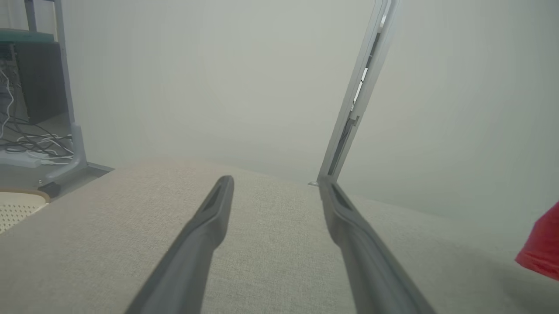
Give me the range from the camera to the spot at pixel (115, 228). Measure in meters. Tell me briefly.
Roughly 0.257m.

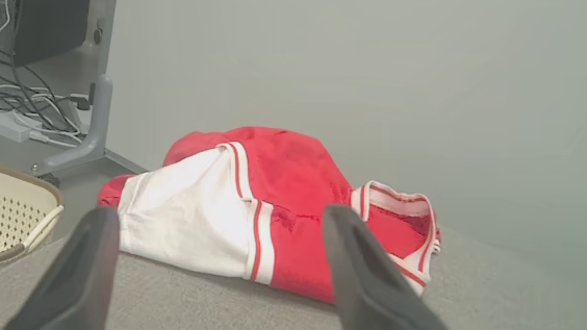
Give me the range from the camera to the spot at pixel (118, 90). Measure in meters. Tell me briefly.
Roughly 1.053m.

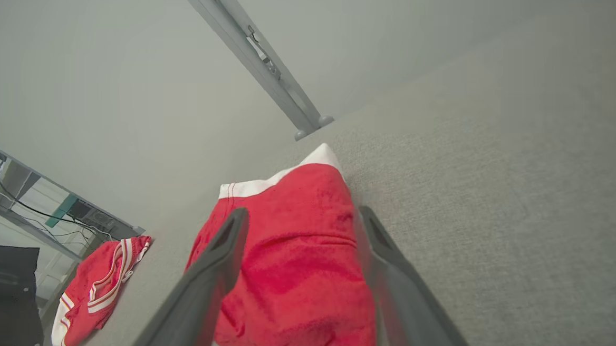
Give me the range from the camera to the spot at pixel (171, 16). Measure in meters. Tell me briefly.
Roughly 0.537m.

